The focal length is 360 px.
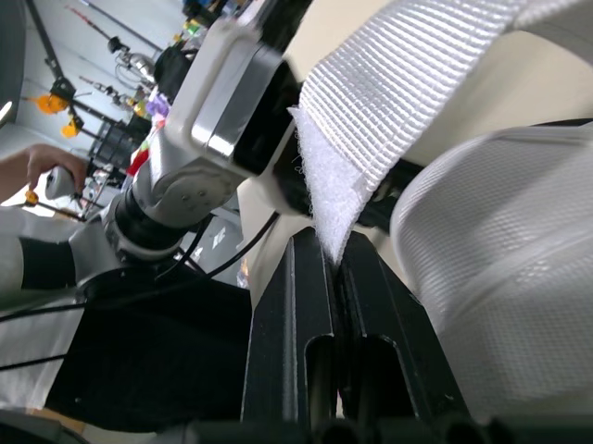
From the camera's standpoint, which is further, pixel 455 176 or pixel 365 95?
pixel 455 176

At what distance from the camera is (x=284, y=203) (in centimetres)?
17.7

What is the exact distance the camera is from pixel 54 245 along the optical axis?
0.294 metres

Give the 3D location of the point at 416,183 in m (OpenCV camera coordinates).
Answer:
(0.040, -0.013, 0.122)

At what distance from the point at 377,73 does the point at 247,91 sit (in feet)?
0.162

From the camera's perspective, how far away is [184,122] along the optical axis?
119mm

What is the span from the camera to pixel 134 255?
277 millimetres

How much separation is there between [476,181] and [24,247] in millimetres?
321

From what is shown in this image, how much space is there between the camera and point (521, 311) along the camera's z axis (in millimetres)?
86

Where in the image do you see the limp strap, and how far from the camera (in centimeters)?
(399, 101), 7.6 centimeters

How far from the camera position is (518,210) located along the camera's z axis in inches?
3.89

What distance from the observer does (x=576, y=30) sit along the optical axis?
0.082 meters

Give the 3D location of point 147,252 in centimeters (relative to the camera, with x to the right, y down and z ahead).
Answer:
(-11.4, 2.2, 27.7)

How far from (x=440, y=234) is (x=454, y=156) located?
26 millimetres

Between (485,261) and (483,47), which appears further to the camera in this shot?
(485,261)

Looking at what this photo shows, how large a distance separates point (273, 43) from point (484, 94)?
0.138m

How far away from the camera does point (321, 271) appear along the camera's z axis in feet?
0.230

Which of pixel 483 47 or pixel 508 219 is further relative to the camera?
pixel 508 219
